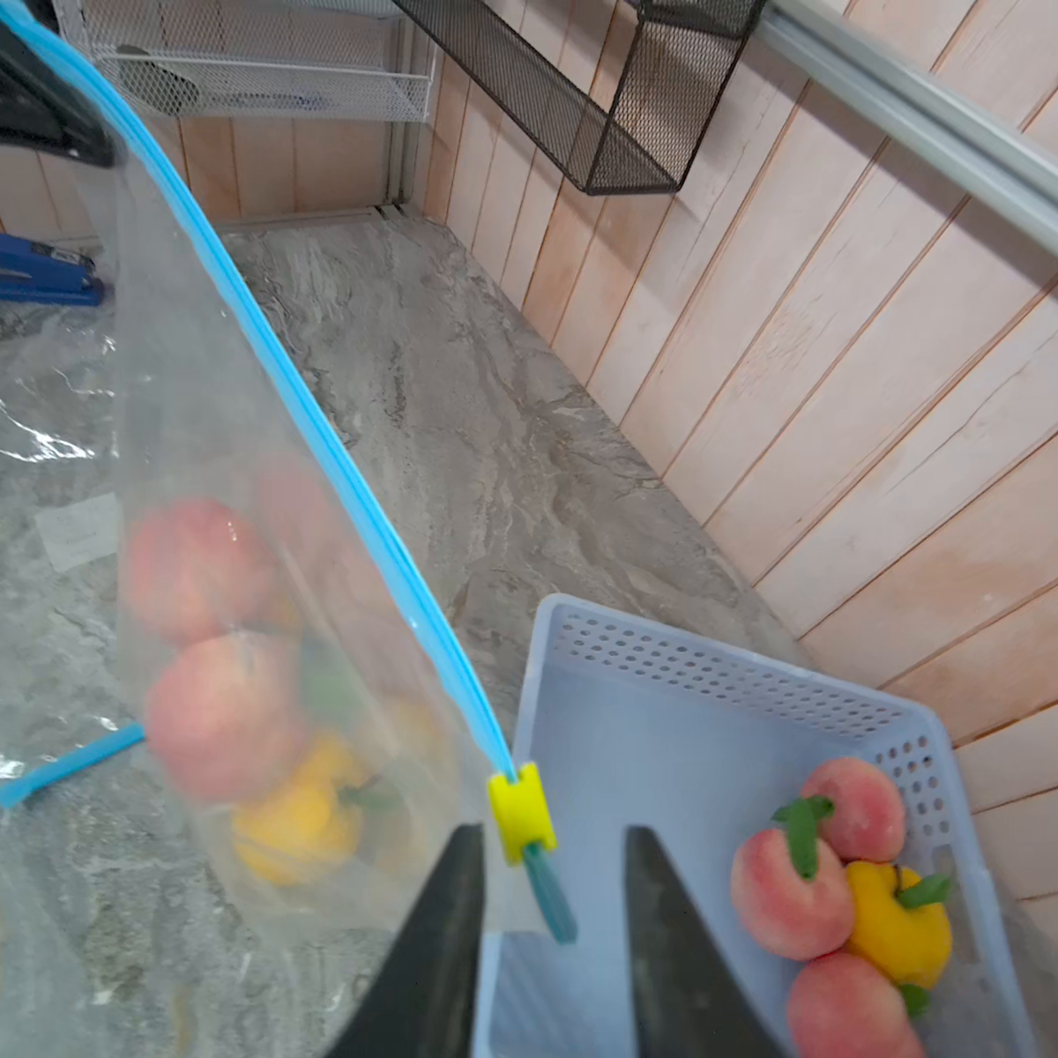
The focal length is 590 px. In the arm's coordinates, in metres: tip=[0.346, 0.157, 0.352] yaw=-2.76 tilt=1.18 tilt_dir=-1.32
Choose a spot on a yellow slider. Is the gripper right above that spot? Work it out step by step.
Yellow slider: at (521, 815)
Where the gripper would land: (549, 872)
Offset right in the picture ≈ -0.006 m
Offset up in the picture ≈ 0.008 m
Picture right, in the arm's axes = (cos(yaw), sin(yaw)) = (cos(-2.76), sin(-2.76)) = (-0.928, -0.372)
Picture up, in the arm's axes = (-sin(yaw), cos(yaw)) = (0.372, -0.928)
Move = offset right × picture right + offset up × picture up = -0.006 × (-0.928, -0.372) + 0.008 × (0.372, -0.928) = (0.009, -0.005) m
Target = tip + move = (0.346, 0.157) + (0.009, -0.005) = (0.355, 0.152) m
Length of the move = √(0.009² + (-0.005)²) = 0.010 m
Lined up (within 0.02 m)? 0.010 < 0.02, so yes
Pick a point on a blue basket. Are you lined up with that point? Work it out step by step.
Blue basket: at (712, 659)
Where the gripper would land: (549, 872)
Offset right in the picture ≈ 0.199 m
Offset up in the picture ≈ 0.197 m
Picture right, in the arm's axes = (cos(yaw), sin(yaw)) = (cos(-2.76), sin(-2.76)) = (-0.928, -0.372)
Picture up, in the arm's axes = (-sin(yaw), cos(yaw)) = (0.372, -0.928)
Move = offset right × picture right + offset up × picture up = 0.199 × (-0.928, -0.372) + 0.197 × (0.372, -0.928) = (-0.111, -0.257) m
Target = tip + move = (0.346, 0.157) + (-0.111, -0.257) = (0.235, -0.100) m
Length of the move = √((-0.111)² + (-0.257)²) = 0.280 m
Lined up (within 0.02 m)? 0.280 ≥ 0.02, so no
